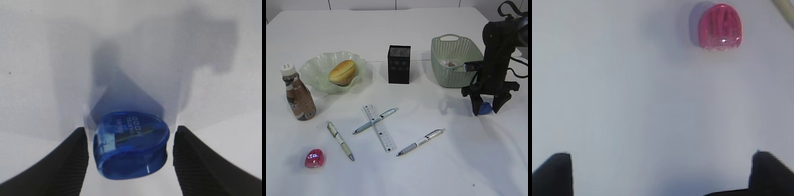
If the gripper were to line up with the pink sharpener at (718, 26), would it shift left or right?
right
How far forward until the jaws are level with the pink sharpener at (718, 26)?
23.9 centimeters
